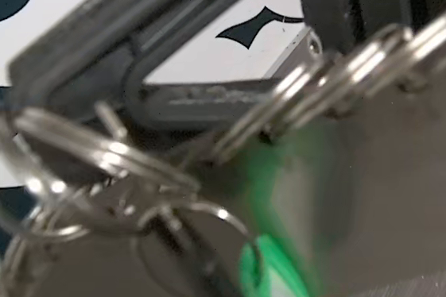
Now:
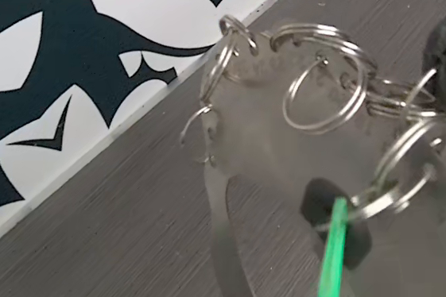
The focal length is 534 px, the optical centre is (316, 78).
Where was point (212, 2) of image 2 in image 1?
[243, 45]
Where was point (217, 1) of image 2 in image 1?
[248, 43]
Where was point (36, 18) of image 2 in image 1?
hidden
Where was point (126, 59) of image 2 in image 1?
hidden
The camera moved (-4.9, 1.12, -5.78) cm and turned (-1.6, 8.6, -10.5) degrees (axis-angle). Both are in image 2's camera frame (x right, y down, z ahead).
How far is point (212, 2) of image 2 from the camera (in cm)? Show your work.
In image 1: (243, 45)
Lens distortion: small, but non-square pixels can throw off triangulation
Depth by eye ≈ 79.3 cm
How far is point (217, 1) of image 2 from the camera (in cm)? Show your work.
In image 1: (248, 43)
Lens distortion: small, but non-square pixels can throw off triangulation
Depth by eye ≈ 80.1 cm
